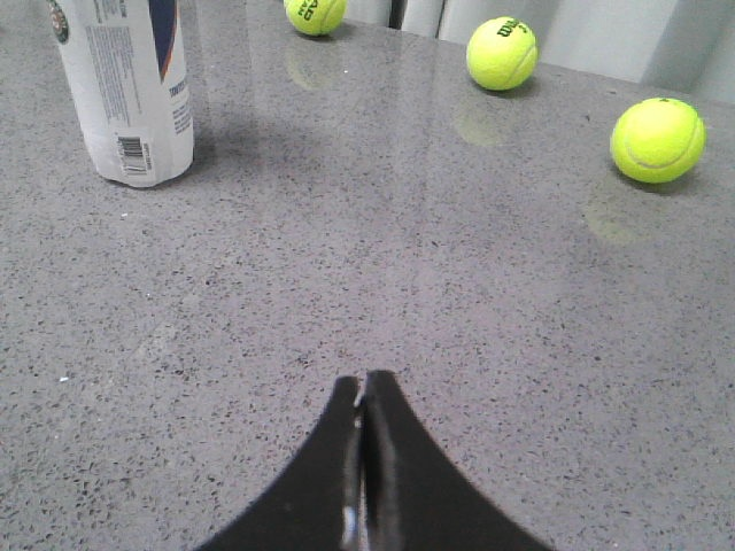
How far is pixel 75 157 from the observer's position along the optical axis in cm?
42.5

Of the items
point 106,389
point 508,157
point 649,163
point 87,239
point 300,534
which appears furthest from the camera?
point 508,157

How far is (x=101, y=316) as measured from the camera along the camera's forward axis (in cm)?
31.8

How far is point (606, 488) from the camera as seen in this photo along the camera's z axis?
0.267m

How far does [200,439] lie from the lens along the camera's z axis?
0.878 feet

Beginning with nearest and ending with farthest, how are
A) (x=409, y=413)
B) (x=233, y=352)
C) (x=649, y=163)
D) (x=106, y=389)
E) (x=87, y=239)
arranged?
(x=409, y=413)
(x=106, y=389)
(x=233, y=352)
(x=87, y=239)
(x=649, y=163)

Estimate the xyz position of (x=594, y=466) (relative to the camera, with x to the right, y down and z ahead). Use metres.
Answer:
(0.111, 0.098, 0.274)

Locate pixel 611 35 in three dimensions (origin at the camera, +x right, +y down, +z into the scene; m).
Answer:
(0.263, -0.242, 0.607)

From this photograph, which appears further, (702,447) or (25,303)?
(25,303)

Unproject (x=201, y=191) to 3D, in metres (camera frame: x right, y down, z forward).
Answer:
(-0.117, -0.051, 0.409)

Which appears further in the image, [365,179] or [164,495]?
[365,179]

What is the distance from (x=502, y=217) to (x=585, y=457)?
0.621 feet

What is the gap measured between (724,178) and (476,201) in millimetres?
227

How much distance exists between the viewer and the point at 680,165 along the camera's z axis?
1.429 ft

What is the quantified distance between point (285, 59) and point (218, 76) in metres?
0.079

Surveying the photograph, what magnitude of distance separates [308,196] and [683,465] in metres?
0.281

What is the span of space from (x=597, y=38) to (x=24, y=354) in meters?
0.609

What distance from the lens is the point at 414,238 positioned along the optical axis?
1.282ft

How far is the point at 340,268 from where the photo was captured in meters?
0.362

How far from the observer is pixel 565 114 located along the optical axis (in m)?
0.547

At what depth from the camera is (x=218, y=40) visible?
60.6cm

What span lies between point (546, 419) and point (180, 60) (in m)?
0.309
